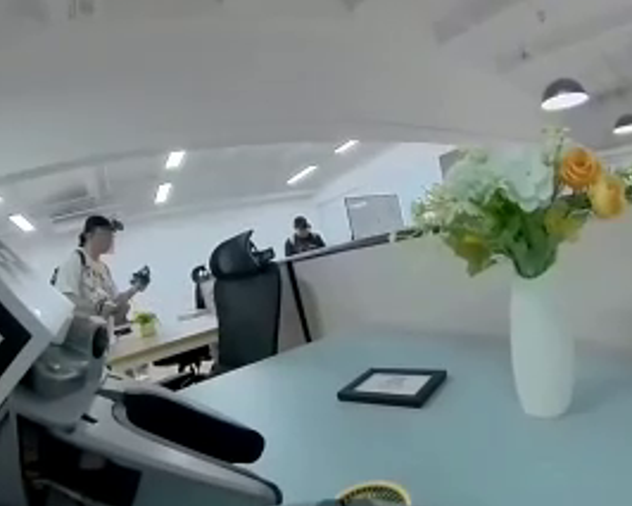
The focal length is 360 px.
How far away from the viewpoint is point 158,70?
2783 millimetres

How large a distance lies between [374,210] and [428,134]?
1347mm

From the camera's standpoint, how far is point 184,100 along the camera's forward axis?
2868 millimetres

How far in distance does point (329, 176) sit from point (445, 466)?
5266 millimetres

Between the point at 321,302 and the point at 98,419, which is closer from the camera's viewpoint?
the point at 98,419

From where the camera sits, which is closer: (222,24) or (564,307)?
(564,307)

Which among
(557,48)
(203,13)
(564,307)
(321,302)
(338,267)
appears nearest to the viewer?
(564,307)

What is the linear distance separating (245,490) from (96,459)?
2.57 inches

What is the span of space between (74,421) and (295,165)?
5494 mm

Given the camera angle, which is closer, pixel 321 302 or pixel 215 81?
pixel 321 302

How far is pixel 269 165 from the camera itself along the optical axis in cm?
529.8

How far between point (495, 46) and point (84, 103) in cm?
439.1

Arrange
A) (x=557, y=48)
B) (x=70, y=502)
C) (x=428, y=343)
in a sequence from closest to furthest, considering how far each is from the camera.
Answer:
1. (x=70, y=502)
2. (x=428, y=343)
3. (x=557, y=48)

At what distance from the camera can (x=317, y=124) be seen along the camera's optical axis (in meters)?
3.382

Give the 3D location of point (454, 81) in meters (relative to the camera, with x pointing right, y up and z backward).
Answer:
(1.659, 2.170, -4.218)

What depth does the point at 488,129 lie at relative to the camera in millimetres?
4441

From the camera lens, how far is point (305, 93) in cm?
334.6

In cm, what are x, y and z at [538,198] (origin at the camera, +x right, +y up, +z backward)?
(19.2, 5.4, -28.7)

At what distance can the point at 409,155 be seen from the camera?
537.0cm

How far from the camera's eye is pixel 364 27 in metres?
3.684

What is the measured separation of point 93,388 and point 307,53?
12.400 ft

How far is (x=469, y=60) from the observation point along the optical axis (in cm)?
436.3

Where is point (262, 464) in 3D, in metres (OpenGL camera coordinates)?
(-0.073, -0.265, -0.404)
